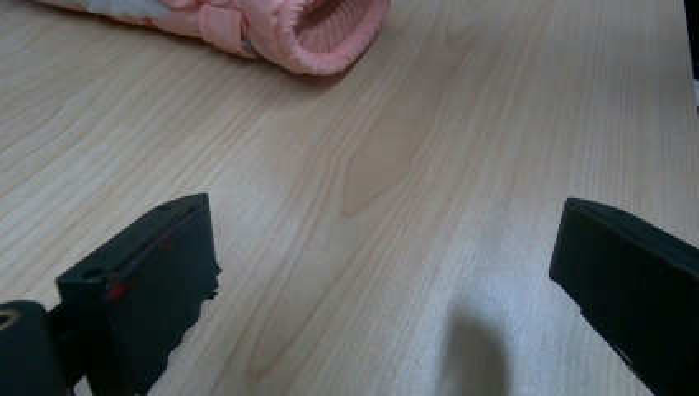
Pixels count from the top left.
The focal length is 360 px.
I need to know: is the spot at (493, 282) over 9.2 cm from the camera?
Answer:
Yes.
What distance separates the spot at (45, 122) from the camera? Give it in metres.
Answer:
Roughly 0.14 m.
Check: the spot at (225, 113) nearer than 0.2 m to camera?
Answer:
Yes.
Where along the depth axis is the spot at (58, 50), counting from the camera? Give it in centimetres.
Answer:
Roughly 17 cm.
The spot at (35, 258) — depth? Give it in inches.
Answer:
Roughly 4 in.
